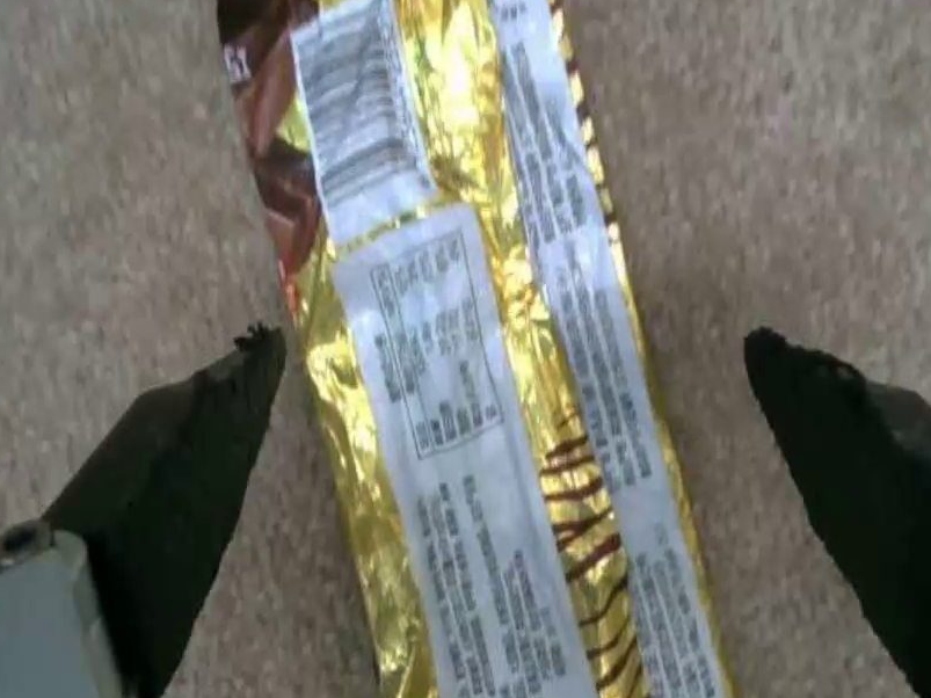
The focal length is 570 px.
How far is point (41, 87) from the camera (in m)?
0.14
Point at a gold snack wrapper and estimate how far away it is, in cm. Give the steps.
Position in the image: (417, 126)
Edges: (306, 367), (629, 287)
Size in the image = √((629 - 306)² + (367 - 287)²) = 333 px
Physical size ≈ 7.5 cm
Depth = focal length · physical size / size in the image = 570 · 7.5 / 333 = 12.8 cm
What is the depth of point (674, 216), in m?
0.13
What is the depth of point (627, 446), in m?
0.13
